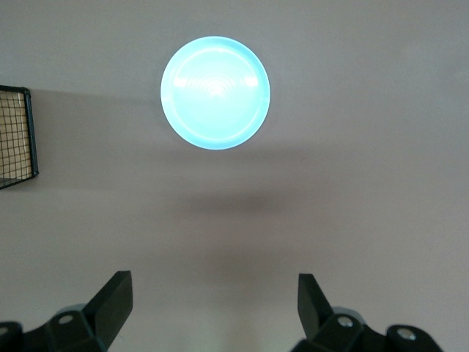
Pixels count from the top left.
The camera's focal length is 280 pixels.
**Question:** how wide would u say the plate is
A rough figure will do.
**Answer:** 19 cm

